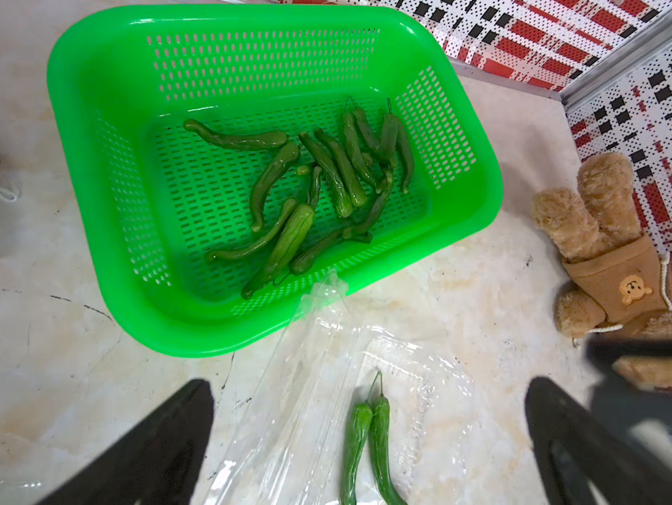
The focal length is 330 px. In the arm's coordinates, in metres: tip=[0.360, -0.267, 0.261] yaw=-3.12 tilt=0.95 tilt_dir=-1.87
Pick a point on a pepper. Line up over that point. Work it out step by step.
Pepper: pixel (270, 139)
Where the gripper would land: (258, 374)
Gap right in the picture ≈ -0.019 m (as if seen from straight overhead; perspective puts the point's pixel right of the landing spot)
Gap up in the picture ≈ 0.220 m
Picture right, in the arm's axes = (cos(yaw), sin(yaw)) = (cos(-3.12), sin(-3.12)) = (-1.000, -0.022)
Picture up, in the arm's axes = (-sin(yaw), cos(yaw)) = (0.022, -1.000)
Move = gap right × picture right + gap up × picture up = -0.019 × (-1.000, -0.022) + 0.220 × (0.022, -1.000) = (0.024, -0.220) m
Target = tip + move = (0.360, -0.267) + (0.024, -0.220) = (0.384, -0.487) m
Length of the move = √(0.024² + (-0.220)²) = 0.221 m
Already lined up (within 0.02 m)? 0.221 ≥ 0.02, so no
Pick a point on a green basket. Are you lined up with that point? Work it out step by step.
Green basket: pixel (253, 69)
Where the gripper would land: (258, 374)
Gap right in the picture ≈ -0.047 m
Gap up in the picture ≈ 0.281 m
Picture right, in the arm's axes = (cos(yaw), sin(yaw)) = (cos(-3.12), sin(-3.12)) = (-1.000, -0.022)
Picture up, in the arm's axes = (-sin(yaw), cos(yaw)) = (0.022, -1.000)
Move = gap right × picture right + gap up × picture up = -0.047 × (-1.000, -0.022) + 0.281 × (0.022, -1.000) = (0.053, -0.280) m
Target = tip + move = (0.360, -0.267) + (0.053, -0.280) = (0.413, -0.547) m
Length of the move = √(0.053² + (-0.280)²) = 0.285 m
Lined up (within 0.02 m)? 0.285 ≥ 0.02, so no
